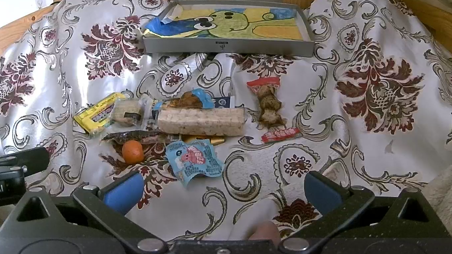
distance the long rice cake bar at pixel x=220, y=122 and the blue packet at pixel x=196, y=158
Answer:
7 centimeters
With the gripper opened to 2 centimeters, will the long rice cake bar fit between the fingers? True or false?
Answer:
false
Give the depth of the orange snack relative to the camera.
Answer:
33 centimeters
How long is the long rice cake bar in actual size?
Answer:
13 centimeters
